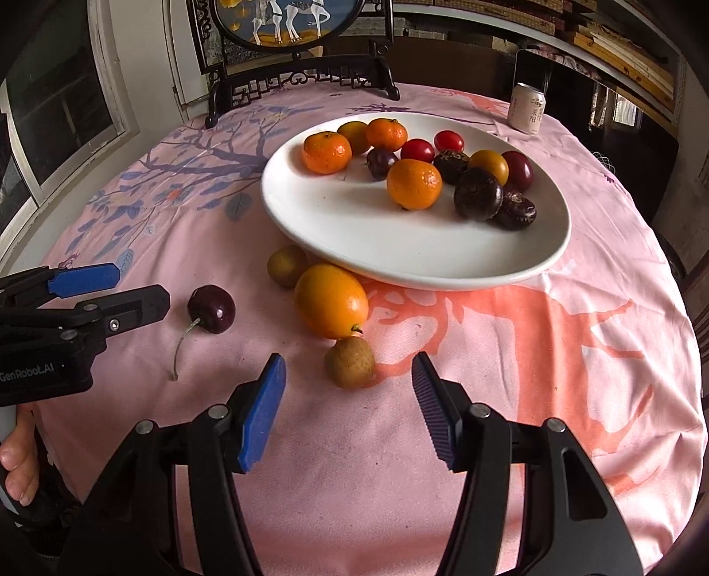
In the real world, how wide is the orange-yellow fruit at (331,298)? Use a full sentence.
The width of the orange-yellow fruit at (331,298) is 3.9 centimetres.
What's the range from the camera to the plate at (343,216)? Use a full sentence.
From where the picture was taken, the plate at (343,216) is about 19.6 centimetres away.
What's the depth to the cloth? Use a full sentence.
Relative to the camera, the cloth sits at a depth of 9.0 centimetres.
